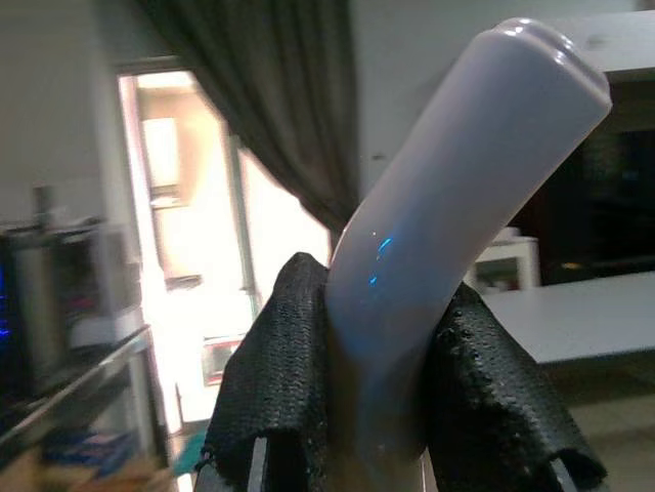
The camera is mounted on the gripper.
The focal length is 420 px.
the spot at pixel 485,43 depth (from camera) - 6.6 cm.
the spot at pixel 305,304 distance from lens - 7.0 cm.
the spot at pixel 506,60 distance from viewpoint - 6.2 cm.
the spot at pixel 410,200 to the spot at pixel 485,43 dist - 2.8 cm.
the spot at pixel 522,120 observed depth - 6.2 cm.
measured distance the spot at pixel 522,120 to the spot at pixel 305,304 - 4.4 cm.
range to the spot at pixel 410,200 - 6.8 cm.
line length the spot at pixel 402,422 to the spot at pixel 409,326 - 1.9 cm.
